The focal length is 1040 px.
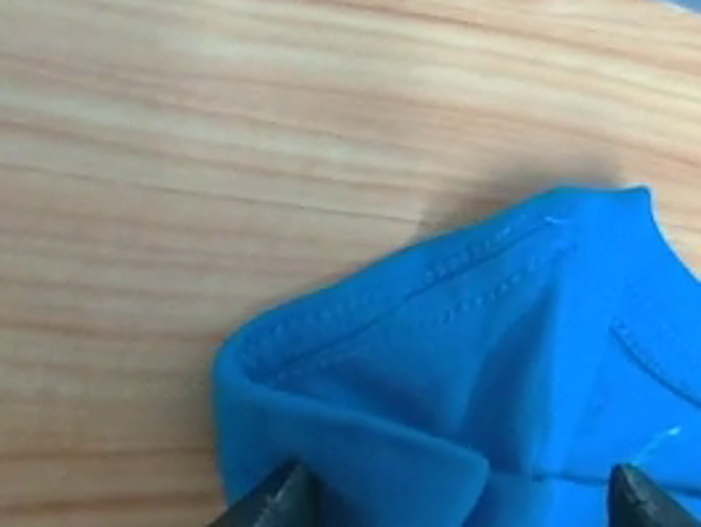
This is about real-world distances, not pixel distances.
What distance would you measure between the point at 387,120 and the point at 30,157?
5.5 centimetres

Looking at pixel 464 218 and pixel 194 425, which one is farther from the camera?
pixel 464 218

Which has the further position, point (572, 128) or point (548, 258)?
point (572, 128)

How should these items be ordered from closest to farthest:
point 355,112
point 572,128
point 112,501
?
point 112,501, point 355,112, point 572,128

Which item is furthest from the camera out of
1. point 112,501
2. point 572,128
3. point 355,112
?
point 572,128

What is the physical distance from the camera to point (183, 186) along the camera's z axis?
149 mm

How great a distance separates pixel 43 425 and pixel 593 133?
10.9 centimetres

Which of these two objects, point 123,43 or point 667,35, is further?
point 667,35

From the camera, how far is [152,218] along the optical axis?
0.480 ft

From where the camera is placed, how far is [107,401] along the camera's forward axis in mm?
143

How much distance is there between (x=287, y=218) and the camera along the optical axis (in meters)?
0.157

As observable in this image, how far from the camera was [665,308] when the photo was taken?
193mm

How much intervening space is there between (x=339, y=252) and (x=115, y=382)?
4.0cm

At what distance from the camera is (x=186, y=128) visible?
149mm

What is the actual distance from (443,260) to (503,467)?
3.4cm

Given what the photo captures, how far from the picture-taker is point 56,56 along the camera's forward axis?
0.140 metres

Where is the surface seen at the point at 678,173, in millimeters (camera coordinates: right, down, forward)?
(65, -18, 202)

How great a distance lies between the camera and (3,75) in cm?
13.7

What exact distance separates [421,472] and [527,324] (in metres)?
0.033

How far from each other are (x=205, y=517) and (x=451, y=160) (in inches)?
2.74

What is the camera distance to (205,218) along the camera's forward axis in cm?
15.0

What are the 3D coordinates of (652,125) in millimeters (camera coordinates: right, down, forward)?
(59, -27, 198)

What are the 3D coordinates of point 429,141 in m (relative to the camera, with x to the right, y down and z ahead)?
(0.013, -0.020, 0.171)
